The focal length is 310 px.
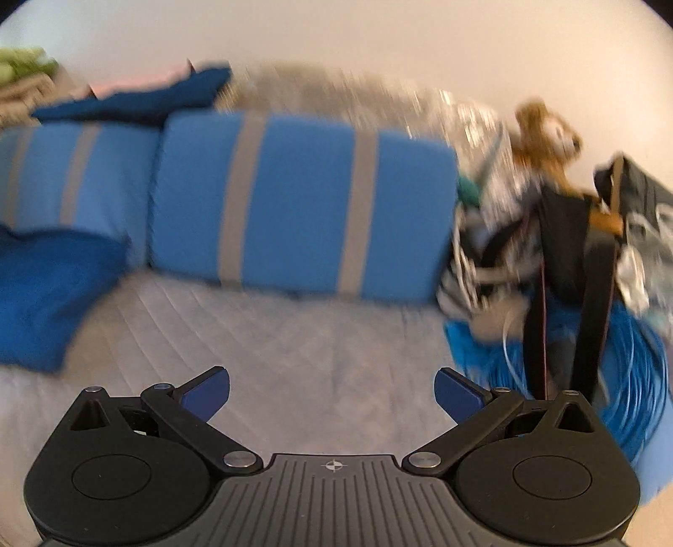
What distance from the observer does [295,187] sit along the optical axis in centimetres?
52.6

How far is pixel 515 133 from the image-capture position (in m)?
0.752

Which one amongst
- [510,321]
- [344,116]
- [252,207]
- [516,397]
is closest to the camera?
[516,397]

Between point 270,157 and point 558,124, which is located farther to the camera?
point 558,124

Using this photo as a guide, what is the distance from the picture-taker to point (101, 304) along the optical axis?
1.462 ft

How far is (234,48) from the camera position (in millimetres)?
653

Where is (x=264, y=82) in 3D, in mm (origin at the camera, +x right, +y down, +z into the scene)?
(-149, -460, 564)

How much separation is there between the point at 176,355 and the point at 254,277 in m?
0.213

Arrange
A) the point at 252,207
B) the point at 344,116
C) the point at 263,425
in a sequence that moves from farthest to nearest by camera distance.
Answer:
the point at 344,116, the point at 252,207, the point at 263,425

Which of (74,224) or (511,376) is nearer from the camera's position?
(511,376)

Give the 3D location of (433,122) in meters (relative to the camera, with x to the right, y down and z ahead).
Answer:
(0.226, -0.386, 0.611)

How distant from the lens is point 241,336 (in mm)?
472

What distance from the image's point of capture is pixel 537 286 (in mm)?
445

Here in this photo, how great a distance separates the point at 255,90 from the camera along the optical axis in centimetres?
57.0

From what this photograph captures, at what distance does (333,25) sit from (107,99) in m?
0.612

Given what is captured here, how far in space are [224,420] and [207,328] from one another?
184mm

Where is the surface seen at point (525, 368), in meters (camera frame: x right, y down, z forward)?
(0.295, 0.115, 0.411)

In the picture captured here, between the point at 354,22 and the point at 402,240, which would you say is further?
the point at 354,22

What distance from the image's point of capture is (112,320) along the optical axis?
0.424 meters

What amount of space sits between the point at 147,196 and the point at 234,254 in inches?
9.12

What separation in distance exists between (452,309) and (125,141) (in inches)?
29.43

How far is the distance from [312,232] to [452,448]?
0.509m

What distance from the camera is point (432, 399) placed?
409 millimetres
